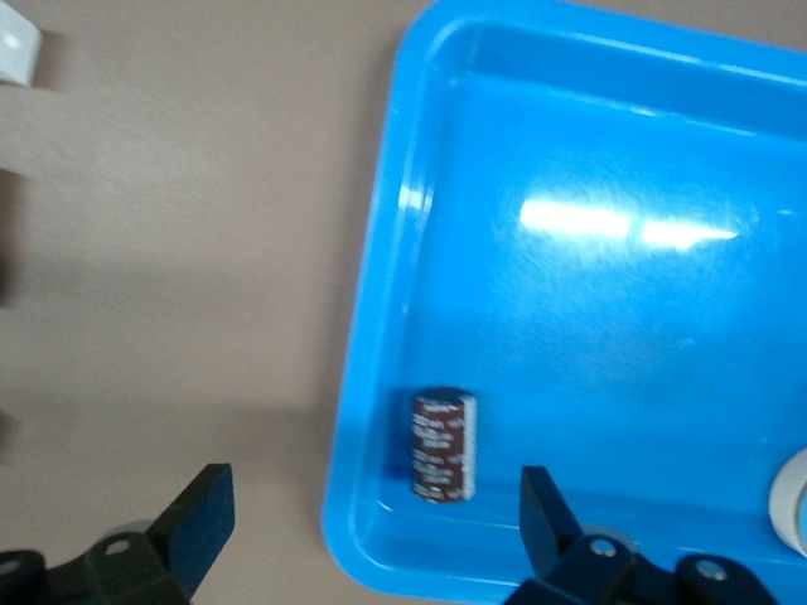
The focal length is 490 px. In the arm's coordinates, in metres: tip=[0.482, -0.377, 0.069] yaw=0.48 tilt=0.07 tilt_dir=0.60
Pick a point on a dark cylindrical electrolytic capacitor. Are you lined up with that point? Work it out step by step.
Dark cylindrical electrolytic capacitor: at (444, 410)
Going straight down, the gripper lands at: (376, 440)
Offset right in the picture ≈ 0.030 m
Offset up in the picture ≈ 0.014 m
Picture right, in the arm's axes = (cos(yaw), sin(yaw)) = (cos(0.48), sin(0.48)) = (0.887, 0.462)
Picture up, in the arm's axes = (-sin(yaw), cos(yaw)) = (-0.462, 0.887)
Move = offset right × picture right + offset up × picture up = 0.030 × (0.887, 0.462) + 0.014 × (-0.462, 0.887) = (0.020, 0.026) m
New position = tip + move = (0.482, -0.377) + (0.020, 0.026) = (0.502, -0.351) m
Length of the move = √(0.020² + 0.026²) = 0.033 m
Lined up (within 0.02 m)? 0.033 ≥ 0.02, so no
